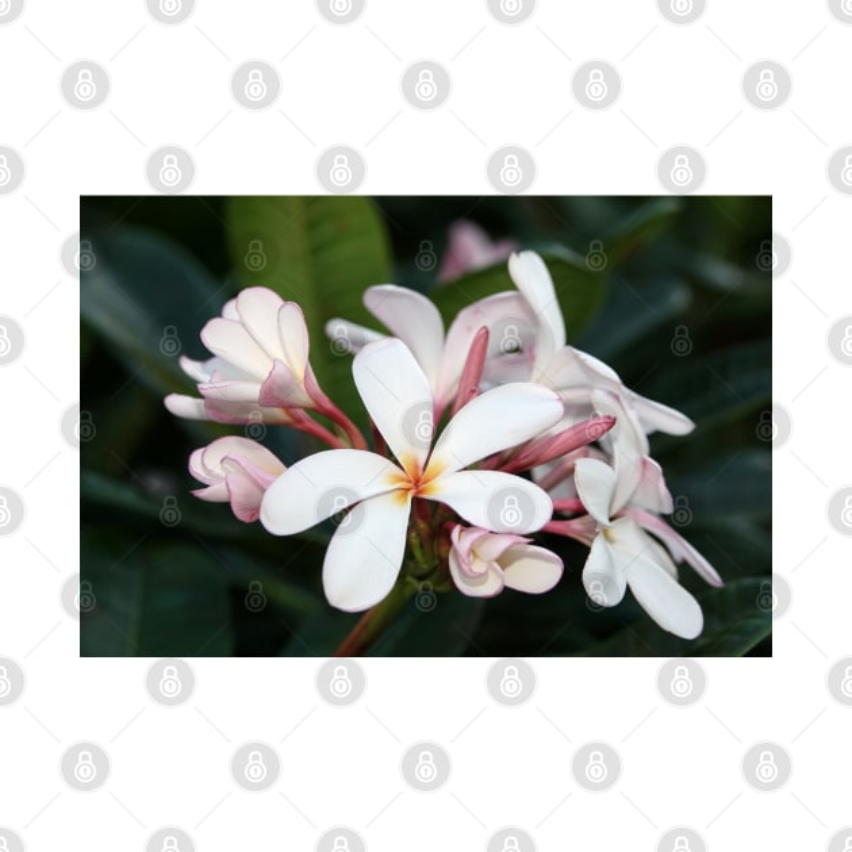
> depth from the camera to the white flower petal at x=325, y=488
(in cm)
The white flower petal at x=325, y=488 sits about 37.7 centimeters away.
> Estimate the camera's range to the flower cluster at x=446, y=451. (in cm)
About 39.1 centimeters from the camera.
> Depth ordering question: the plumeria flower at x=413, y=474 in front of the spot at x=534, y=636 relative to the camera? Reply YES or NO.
YES
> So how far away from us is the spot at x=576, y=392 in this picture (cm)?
Somewhere near 42.7 centimeters.
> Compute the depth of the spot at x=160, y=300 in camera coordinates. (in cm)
Maybe 55.1 centimeters.
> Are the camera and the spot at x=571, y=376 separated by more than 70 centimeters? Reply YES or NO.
NO
